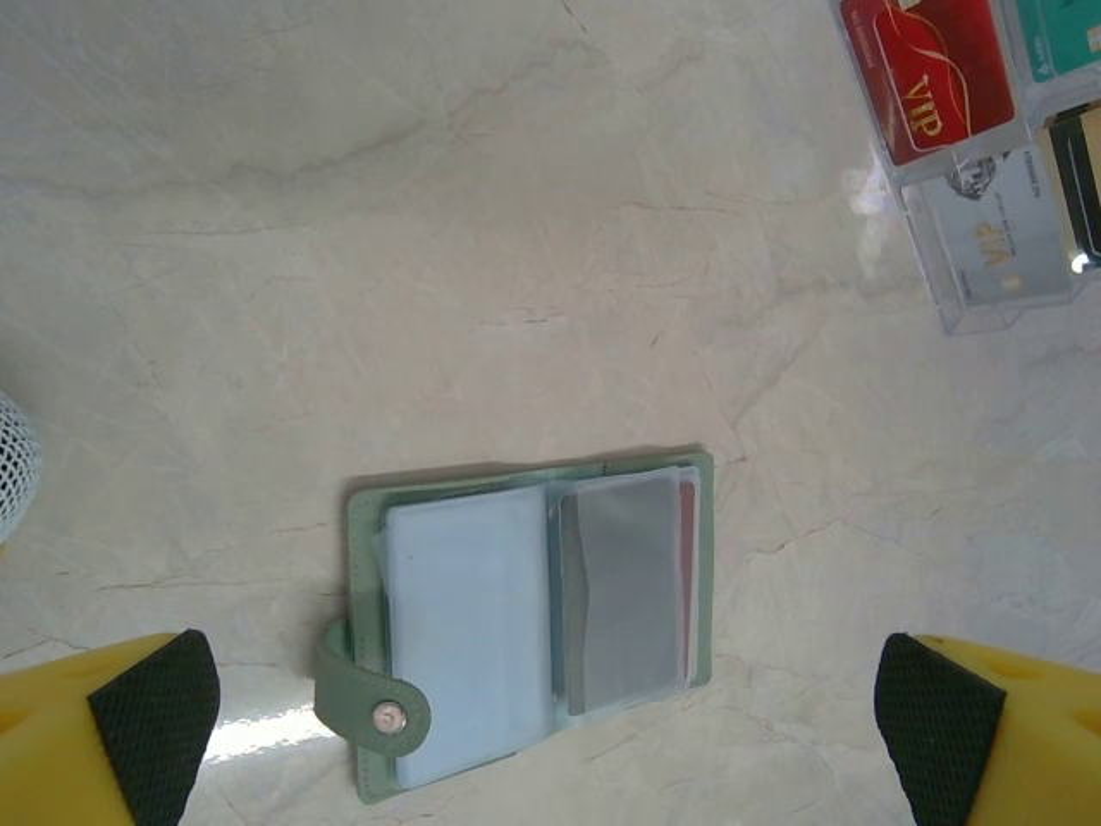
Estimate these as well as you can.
Is the card holder at (362, 661) closer to the image's left edge than to its right edge?
(a) no (b) yes
b
Suppose the planner flips the frame vertically. Which side, left or right, holds the red credit card at (931, 64)?
(a) right (b) left
a
Compared with panning left, does panning the camera right carry more or less chance of the red credit card at (931, 64) blocking the middle of the view?
(a) less (b) more
b
